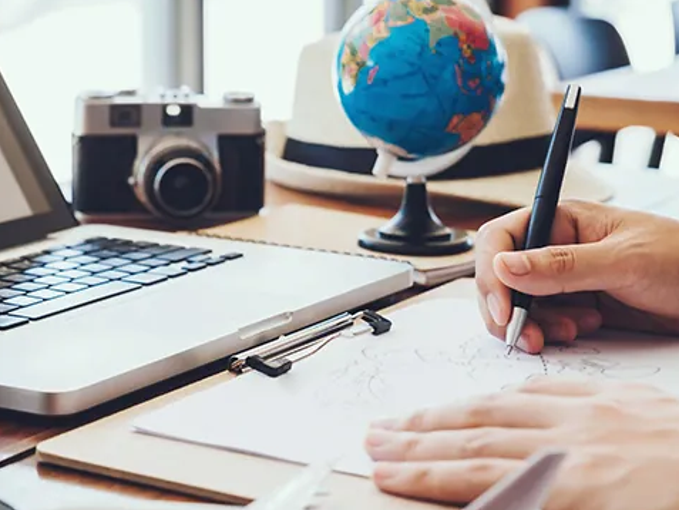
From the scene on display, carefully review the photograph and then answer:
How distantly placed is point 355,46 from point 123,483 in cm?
59

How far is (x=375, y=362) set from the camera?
867 millimetres

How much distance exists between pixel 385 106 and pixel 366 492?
1.87 feet

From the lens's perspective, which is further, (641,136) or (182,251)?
(641,136)

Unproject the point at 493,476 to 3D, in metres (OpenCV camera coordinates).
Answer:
(0.07, 0.10, 0.64)

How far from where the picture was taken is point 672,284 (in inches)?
37.2

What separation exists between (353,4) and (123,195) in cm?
244

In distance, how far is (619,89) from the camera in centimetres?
226

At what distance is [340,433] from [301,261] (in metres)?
0.38

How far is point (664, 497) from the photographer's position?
611 millimetres

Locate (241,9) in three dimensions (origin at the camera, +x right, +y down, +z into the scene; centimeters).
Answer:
(-23, -57, 318)

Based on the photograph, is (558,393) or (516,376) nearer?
(558,393)

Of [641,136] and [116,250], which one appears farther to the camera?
[641,136]

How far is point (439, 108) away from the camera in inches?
46.1

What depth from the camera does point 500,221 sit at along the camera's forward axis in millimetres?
986

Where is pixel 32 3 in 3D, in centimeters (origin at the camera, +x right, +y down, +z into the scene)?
(-56, -46, 252)

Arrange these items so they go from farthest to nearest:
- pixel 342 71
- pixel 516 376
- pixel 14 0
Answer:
pixel 14 0
pixel 342 71
pixel 516 376

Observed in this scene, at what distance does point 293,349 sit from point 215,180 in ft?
1.51

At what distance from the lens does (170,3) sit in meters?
2.89

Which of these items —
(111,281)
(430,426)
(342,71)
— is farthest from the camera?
(342,71)

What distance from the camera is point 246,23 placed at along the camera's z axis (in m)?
3.21

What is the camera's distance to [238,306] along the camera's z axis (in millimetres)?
948

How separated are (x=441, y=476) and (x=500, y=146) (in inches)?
34.5
